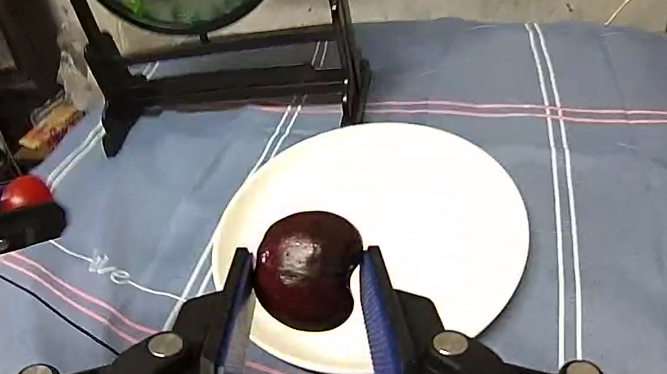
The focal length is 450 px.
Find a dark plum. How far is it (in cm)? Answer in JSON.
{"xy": [309, 271], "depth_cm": 10.8}
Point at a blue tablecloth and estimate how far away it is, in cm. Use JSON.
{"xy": [642, 183], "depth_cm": 31.8}
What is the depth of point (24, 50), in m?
1.400
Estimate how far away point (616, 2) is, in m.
0.868
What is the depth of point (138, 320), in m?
0.358
